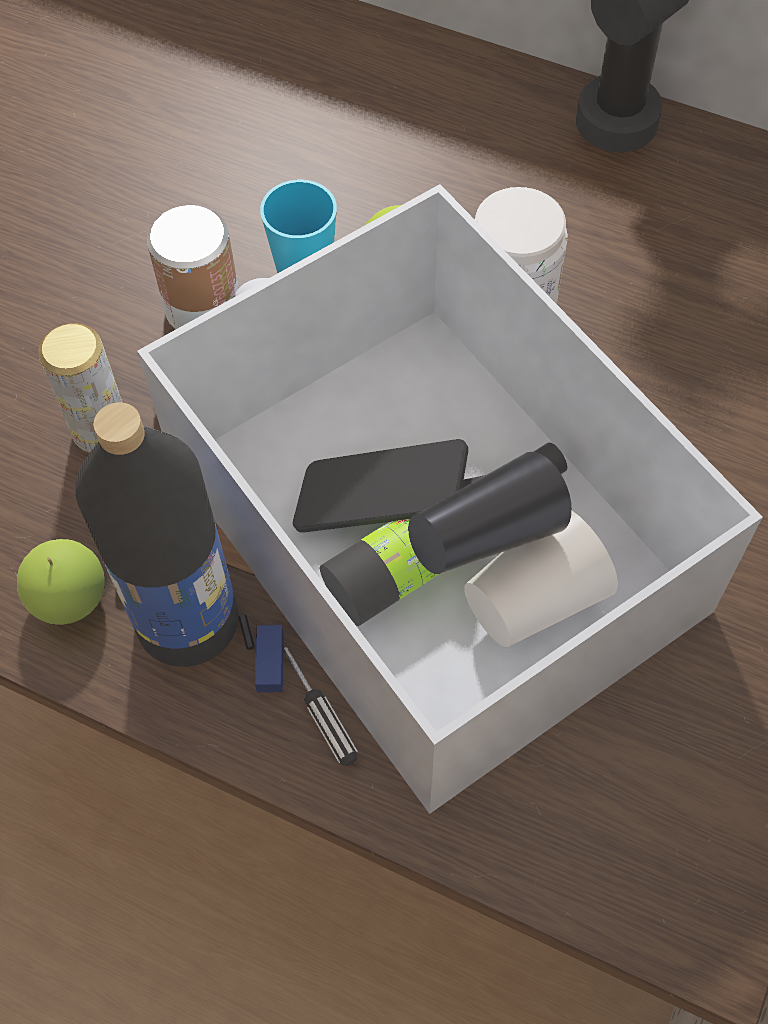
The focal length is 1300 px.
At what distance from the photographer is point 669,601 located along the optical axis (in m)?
0.978

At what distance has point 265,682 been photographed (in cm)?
105.9

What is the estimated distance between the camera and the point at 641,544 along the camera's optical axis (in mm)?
1133

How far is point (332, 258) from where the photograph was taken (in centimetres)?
109.0

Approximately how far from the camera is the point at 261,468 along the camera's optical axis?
1.175 metres

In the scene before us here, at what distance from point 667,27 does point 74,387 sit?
71.0 centimetres

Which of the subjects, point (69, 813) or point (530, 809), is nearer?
point (530, 809)

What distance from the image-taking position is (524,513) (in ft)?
3.251

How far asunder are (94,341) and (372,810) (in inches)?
17.64

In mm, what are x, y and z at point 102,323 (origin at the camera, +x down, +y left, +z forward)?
(-183, 273, 1259)

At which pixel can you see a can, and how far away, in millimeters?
(191,262), 1154 millimeters

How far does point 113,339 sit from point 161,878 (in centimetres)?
87.3

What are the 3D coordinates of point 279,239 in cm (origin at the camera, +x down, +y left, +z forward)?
(-24.7, 9.5, 117.6)

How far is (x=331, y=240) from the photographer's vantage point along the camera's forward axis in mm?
1201

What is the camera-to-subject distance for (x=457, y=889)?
996 millimetres

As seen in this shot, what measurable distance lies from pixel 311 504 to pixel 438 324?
0.238 m

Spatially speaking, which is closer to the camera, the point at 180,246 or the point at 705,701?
the point at 705,701
